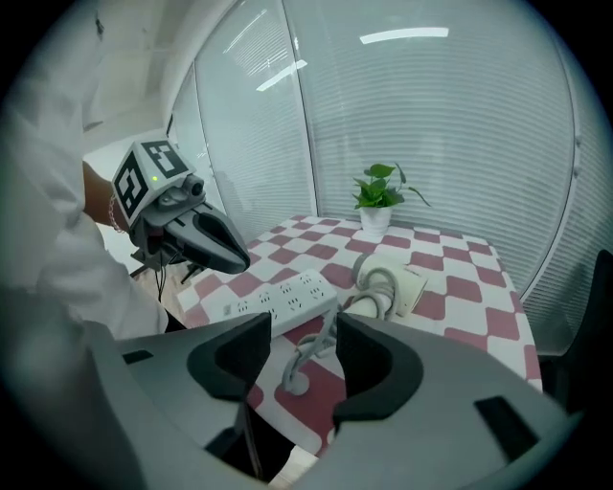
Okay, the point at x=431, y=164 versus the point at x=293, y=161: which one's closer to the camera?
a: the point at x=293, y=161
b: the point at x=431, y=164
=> b
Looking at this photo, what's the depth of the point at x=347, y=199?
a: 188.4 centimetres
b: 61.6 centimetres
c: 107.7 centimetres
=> b
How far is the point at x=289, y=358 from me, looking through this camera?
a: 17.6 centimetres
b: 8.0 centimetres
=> a
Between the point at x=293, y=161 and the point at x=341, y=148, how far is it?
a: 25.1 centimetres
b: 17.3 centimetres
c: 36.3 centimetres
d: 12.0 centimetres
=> a
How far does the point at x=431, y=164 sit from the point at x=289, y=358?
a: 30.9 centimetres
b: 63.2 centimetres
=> b
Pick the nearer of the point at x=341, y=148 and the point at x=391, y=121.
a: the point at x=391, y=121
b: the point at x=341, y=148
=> a
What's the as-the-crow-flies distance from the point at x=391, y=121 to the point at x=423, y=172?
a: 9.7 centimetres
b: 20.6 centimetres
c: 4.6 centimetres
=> b
